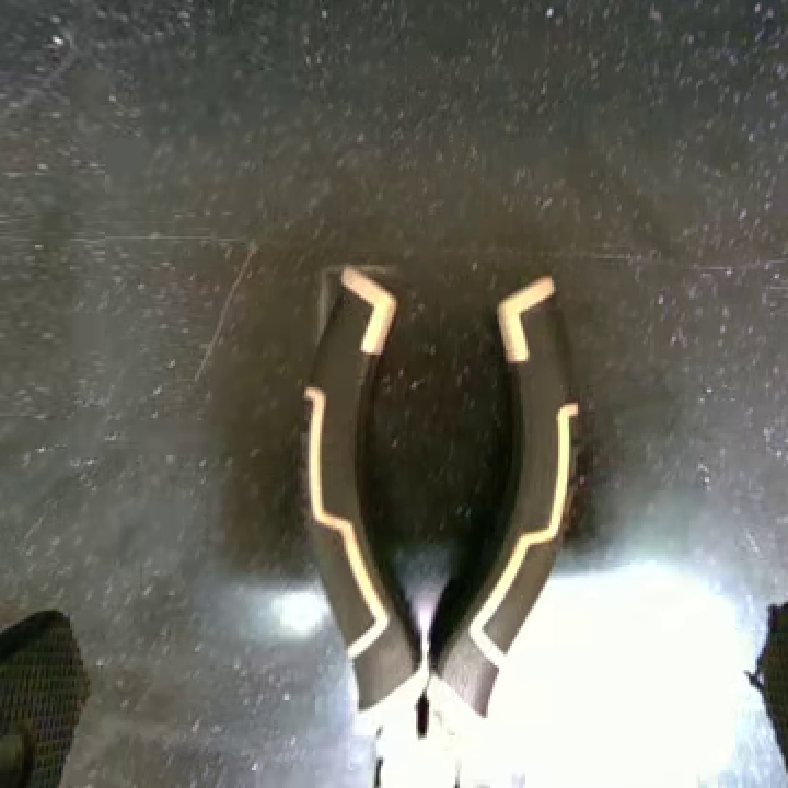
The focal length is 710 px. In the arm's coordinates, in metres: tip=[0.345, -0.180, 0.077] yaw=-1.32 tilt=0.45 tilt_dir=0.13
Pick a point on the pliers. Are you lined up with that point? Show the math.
Pliers: at (340, 504)
Where the gripper would land: (410, 547)
Gap right in the picture ≈ -0.014 m
Gap up in the picture ≈ 0.013 m
Picture right, in the arm's axes = (cos(yaw), sin(yaw)) = (cos(-1.32), sin(-1.32)) = (0.248, -0.969)
Picture up, in the arm's axes = (-sin(yaw), cos(yaw)) = (0.969, 0.248)
Move = gap right × picture right + gap up × picture up = -0.014 × (0.248, -0.969) + 0.013 × (0.969, 0.248) = (0.009, 0.017) m
Target = tip + move = (0.345, -0.180) + (0.009, 0.017) = (0.354, -0.163) m
Distance to move = √(0.009² + 0.017²) = 0.019 m
Lined up (within 0.02 m)? 0.019 < 0.02, so yes
